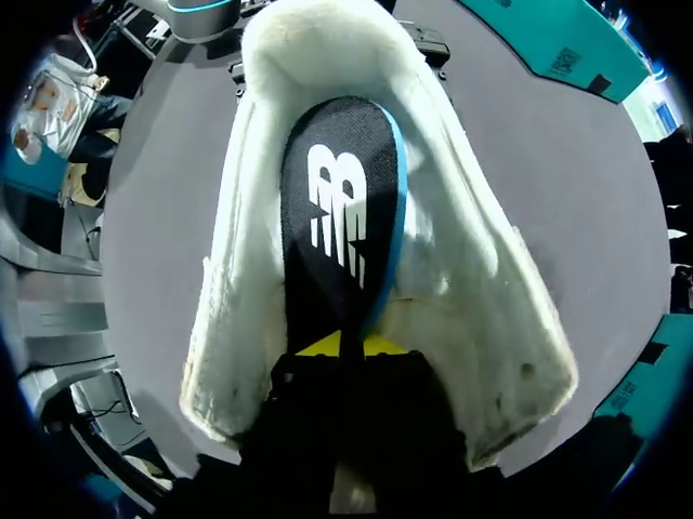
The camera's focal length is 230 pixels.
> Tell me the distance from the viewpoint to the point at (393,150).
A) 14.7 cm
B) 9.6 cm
B
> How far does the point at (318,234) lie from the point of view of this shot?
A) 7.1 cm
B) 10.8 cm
B
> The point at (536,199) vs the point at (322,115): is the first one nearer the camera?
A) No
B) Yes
A
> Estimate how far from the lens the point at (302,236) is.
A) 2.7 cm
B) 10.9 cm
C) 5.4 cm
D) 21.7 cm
B
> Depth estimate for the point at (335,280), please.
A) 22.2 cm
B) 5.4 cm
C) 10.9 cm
C
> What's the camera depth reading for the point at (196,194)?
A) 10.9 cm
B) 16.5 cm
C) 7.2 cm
B
